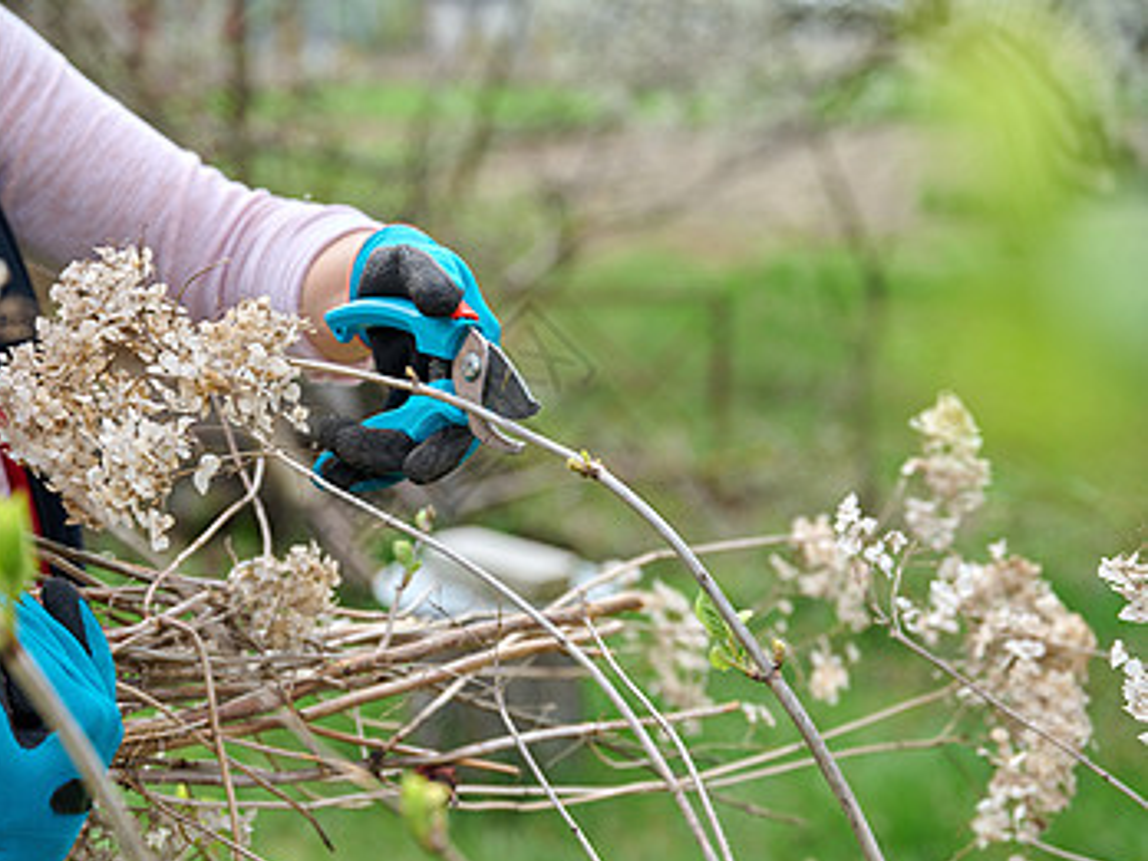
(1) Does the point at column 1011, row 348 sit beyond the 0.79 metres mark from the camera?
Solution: No.
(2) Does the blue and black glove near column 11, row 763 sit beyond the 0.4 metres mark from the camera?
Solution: Yes.
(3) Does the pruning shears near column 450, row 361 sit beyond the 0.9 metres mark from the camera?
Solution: Yes.
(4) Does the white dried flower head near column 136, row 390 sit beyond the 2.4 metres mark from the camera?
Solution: No.
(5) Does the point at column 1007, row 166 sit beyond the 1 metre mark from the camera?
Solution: No.
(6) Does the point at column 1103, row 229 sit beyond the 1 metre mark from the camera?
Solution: No.
